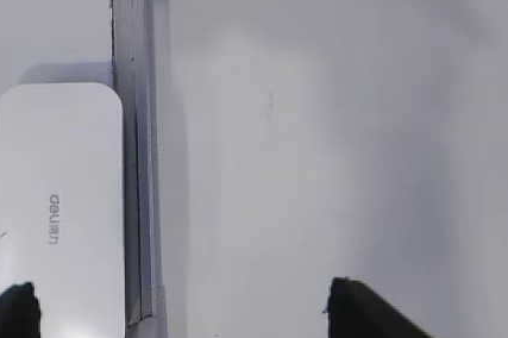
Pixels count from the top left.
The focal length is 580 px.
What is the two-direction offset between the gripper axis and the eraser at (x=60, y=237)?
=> Left: 2.1 in and down: 2.1 in.
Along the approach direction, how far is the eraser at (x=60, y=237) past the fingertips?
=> 5.3 in.
